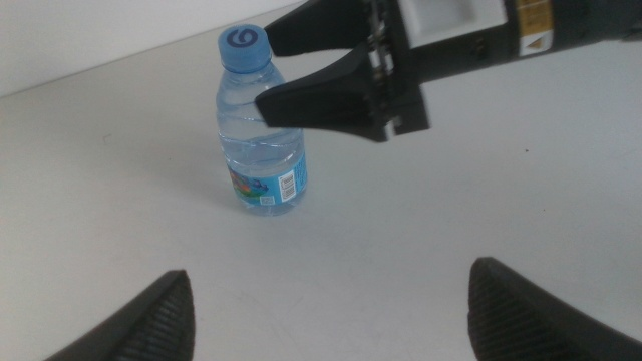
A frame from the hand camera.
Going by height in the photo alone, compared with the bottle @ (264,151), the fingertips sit lower.
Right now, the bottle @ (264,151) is 214 mm from the gripper tips.
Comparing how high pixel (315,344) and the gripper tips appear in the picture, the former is lower.
